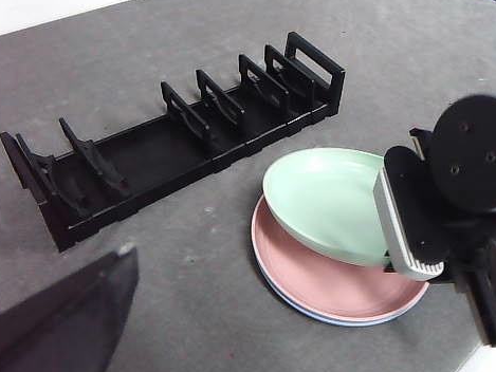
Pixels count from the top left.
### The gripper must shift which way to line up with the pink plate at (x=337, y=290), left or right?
right

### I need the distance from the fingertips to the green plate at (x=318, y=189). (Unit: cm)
43.4

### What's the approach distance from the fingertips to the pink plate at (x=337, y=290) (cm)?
30.7

